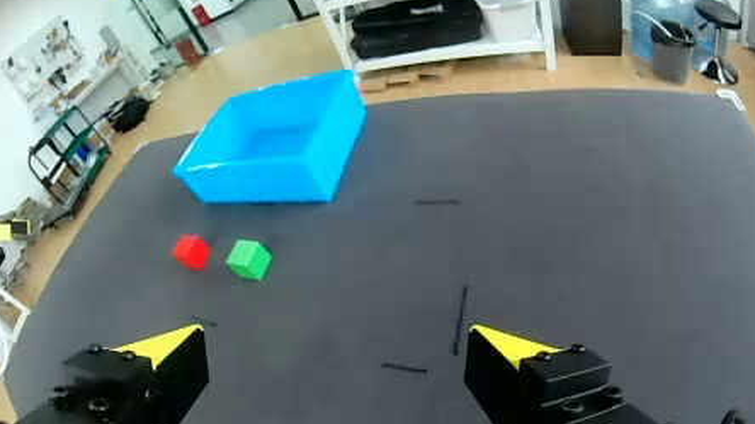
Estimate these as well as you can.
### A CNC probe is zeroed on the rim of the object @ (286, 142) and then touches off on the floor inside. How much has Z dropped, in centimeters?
7.3

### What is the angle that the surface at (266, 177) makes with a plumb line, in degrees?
2

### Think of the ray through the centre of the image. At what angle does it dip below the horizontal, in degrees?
46

